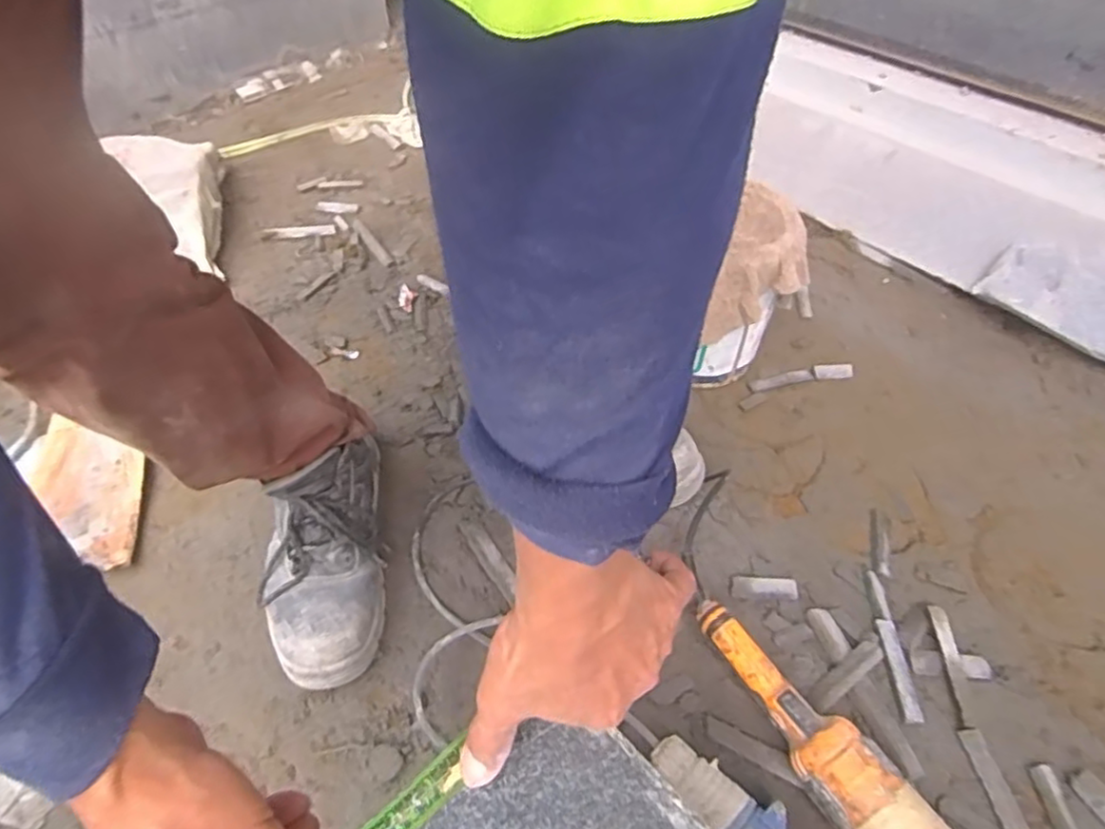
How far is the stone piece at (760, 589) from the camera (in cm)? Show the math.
Edges: (730, 586), (798, 589)
Actual size ≈ 7.0 cm
Apparent size = √((798 - 730)² + (589 - 586)²) = 68 px
Focal length ≈ 670 px
Distance from the camera = focal length · actual size / apparent size = 670 · 7.0 / 68 = 69.0 cm
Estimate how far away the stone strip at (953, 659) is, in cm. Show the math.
Edges: (936, 606), (969, 729)
Actual size ≈ 12.2 cm
Apparent size = √((969 - 936)² + (729 - 606)²) = 127 px
Distance from the camera = focal length · actual size / apparent size = 670 · 12.2 / 127 = 64.4 cm
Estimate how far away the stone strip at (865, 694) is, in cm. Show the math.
Edges: (811, 608), (915, 781)
Actual size ≈ 18.8 cm
Apparent size = √((915 - 811)² + (781 - 608)²) = 202 px
Distance from the camera = focal length · actual size / apparent size = 670 · 18.8 / 202 = 62.4 cm
